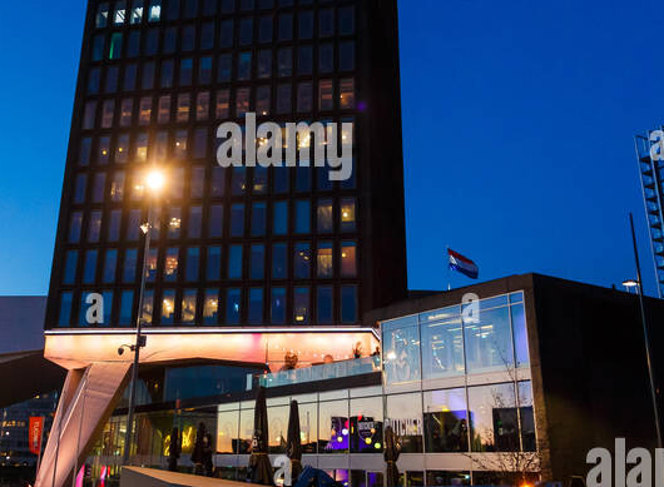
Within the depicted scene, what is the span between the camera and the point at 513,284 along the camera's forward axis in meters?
35.7

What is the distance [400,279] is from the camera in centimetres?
6719

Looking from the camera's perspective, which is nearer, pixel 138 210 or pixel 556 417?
pixel 556 417

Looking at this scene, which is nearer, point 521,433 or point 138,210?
point 521,433

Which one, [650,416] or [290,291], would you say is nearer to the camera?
[650,416]

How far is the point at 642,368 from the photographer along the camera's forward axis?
37811 mm

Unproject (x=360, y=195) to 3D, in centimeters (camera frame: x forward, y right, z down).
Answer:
(6224, 210, -399)

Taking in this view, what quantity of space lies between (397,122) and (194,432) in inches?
1439

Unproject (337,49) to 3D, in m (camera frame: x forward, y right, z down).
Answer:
(65.74, 0.32, -16.91)

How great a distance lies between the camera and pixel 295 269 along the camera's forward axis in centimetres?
6142

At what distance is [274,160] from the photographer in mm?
63785

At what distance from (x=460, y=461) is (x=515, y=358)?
5716mm

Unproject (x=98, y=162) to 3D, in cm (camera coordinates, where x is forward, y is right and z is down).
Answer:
(6614, -2070, -728)

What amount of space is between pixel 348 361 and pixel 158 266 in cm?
2446

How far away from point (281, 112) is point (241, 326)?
60.3 feet

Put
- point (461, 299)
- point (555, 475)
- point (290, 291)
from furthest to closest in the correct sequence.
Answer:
point (290, 291)
point (461, 299)
point (555, 475)

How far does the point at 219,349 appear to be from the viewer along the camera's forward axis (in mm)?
63871

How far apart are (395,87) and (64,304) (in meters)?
37.3

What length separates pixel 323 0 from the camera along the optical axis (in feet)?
221

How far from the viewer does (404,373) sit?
4129 centimetres

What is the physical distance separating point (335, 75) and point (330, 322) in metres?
21.1

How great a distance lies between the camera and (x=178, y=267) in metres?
62.9

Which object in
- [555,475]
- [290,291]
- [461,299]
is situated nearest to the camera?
[555,475]
